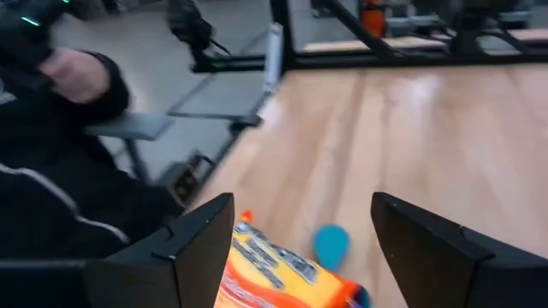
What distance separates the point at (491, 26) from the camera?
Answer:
50 cm
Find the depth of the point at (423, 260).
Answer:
7 cm
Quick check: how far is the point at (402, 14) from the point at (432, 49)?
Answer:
171 cm
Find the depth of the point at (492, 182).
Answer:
31 cm
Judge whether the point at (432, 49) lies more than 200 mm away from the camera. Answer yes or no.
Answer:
Yes
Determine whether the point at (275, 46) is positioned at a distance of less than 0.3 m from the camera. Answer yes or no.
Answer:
No
